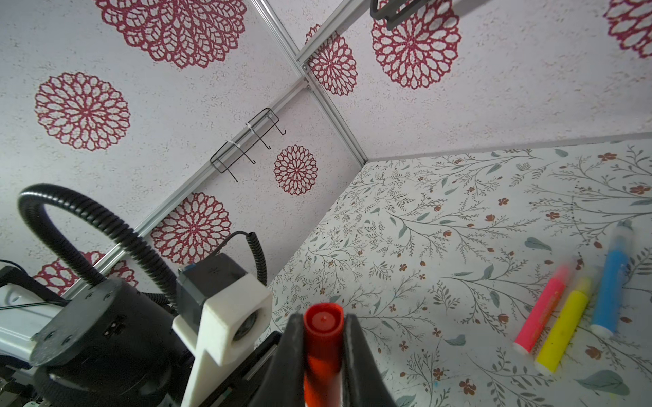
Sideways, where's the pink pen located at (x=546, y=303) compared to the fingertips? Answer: Right by 273 mm
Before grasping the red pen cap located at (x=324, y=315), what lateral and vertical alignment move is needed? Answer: Right by 1 mm, up by 13 mm
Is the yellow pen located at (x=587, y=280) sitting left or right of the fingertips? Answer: Right
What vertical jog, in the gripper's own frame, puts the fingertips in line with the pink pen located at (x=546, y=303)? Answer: Down by 144 mm
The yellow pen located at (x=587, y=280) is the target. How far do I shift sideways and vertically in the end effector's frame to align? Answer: Right by 313 mm, down by 115 mm
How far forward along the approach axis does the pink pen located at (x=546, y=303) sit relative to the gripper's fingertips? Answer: 128 mm
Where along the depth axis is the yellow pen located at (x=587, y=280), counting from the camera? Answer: 267 mm
